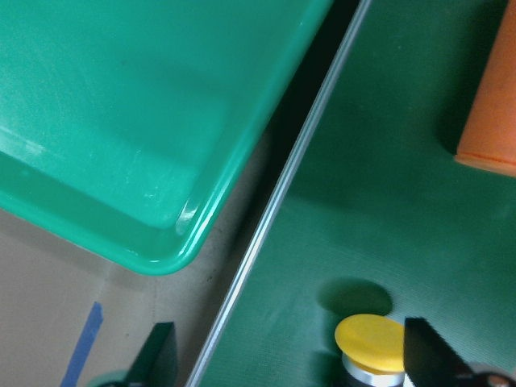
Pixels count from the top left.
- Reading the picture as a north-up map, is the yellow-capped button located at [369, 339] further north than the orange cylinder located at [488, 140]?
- no
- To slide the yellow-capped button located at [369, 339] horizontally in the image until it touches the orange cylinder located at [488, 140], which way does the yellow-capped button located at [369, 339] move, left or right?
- right
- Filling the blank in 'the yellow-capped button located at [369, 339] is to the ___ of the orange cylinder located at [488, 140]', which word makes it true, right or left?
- left
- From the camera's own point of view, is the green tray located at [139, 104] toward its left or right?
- left
